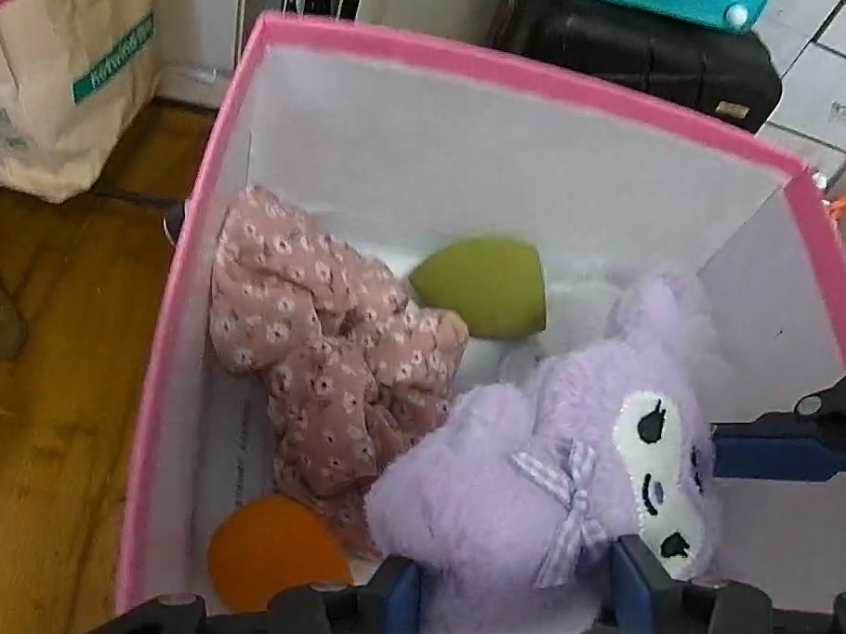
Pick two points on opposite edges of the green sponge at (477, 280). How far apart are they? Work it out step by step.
Physical size ≈ 4.1 cm
Opposite edges: (477, 234), (477, 338)
Size in pixels = 338 − 234 = 104 px
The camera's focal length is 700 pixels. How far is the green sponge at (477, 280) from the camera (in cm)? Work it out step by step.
Depth = focal length × physical size / size in pixels = 700 × 4.1 / 104 = 27.6 cm
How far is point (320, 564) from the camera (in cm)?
19.0
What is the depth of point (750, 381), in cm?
25.7
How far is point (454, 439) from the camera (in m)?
0.15
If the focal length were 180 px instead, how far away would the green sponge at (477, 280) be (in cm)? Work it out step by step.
Depth = focal length × physical size / size in pixels = 180 × 4.1 / 104 = 7.1 cm
